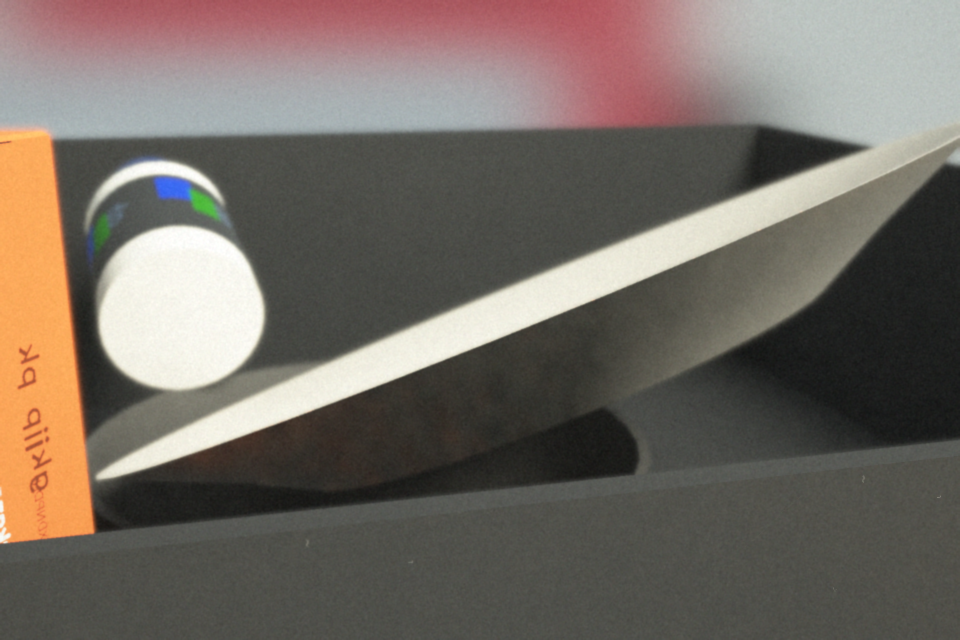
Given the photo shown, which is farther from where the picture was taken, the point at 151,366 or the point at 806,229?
the point at 151,366

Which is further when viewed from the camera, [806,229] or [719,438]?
[719,438]

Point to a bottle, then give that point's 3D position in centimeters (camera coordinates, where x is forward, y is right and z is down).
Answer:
(170, 277), at (36.3, -9.4, -1.3)

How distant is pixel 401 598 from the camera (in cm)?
14.3

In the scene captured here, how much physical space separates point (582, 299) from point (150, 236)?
142mm

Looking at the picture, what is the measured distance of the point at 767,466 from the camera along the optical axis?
0.516 ft

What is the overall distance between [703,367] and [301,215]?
0.692 feet

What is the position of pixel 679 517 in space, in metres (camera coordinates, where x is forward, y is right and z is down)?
(0.152, 0.025, 0.025)

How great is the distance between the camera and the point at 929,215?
0.460 meters

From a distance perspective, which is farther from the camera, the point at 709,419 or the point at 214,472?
the point at 709,419

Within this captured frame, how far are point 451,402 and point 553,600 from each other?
0.076 m

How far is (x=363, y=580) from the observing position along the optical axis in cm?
14.1

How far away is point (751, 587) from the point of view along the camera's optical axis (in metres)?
0.158

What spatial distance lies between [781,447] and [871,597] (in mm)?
332

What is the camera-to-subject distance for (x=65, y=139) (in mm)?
492

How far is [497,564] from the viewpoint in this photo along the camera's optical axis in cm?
14.6

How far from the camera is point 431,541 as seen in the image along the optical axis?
0.142 metres

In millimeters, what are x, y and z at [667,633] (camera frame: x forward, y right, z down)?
(156, 24, 41)
